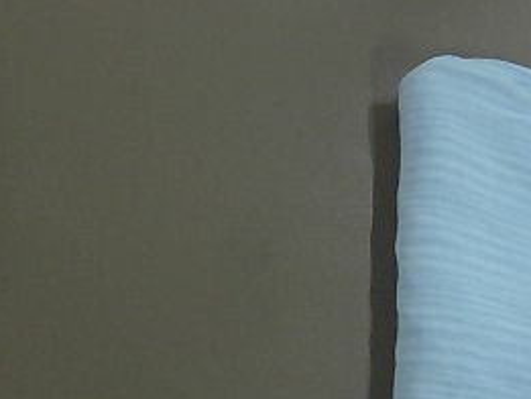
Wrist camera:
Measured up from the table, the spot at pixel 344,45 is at 0.0 cm.
